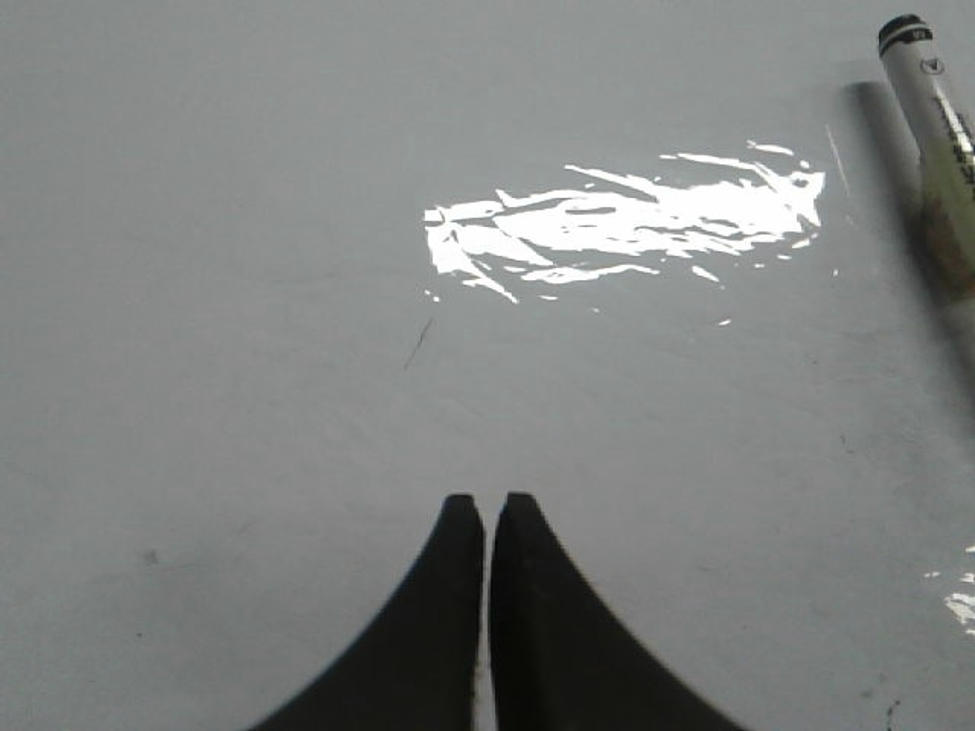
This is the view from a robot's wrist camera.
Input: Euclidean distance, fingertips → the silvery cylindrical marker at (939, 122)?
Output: ~18.8 centimeters.
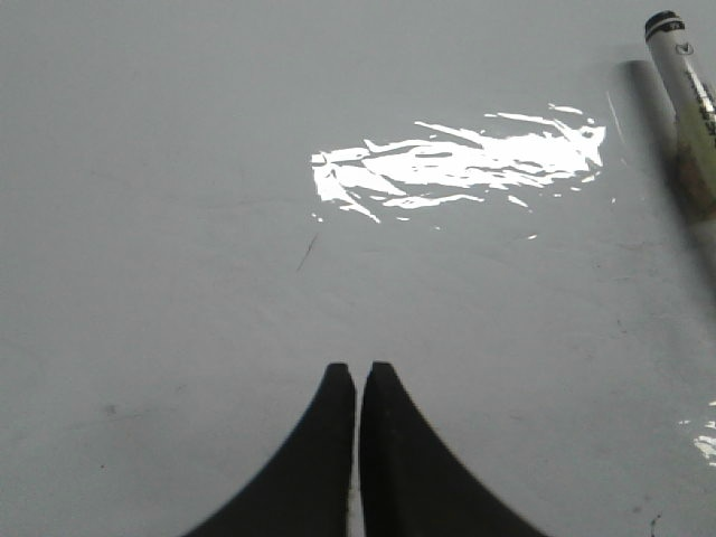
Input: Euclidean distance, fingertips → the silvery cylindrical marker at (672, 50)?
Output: ~19.9 centimeters.
